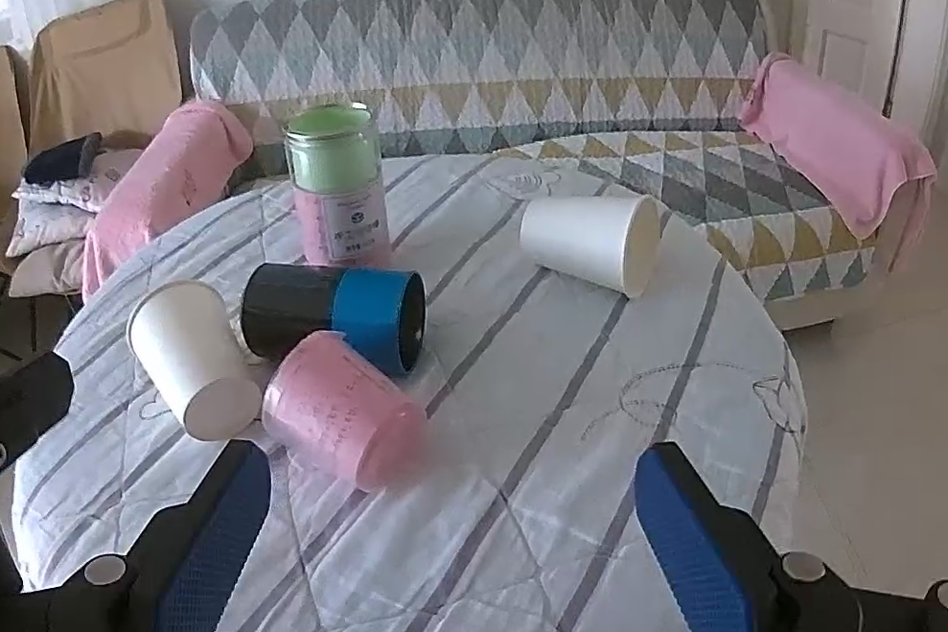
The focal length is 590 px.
From the viewpoint of someone facing the lens, which side is the pink cup at (329, 405) on when compared to the white paper cup at (180, 336), right or left? -> Left.
After a pan to centre the white paper cup at (180, 336) that stops halfway, on which side of centre does the white paper cup at (180, 336) remain, right or left? -> Left.
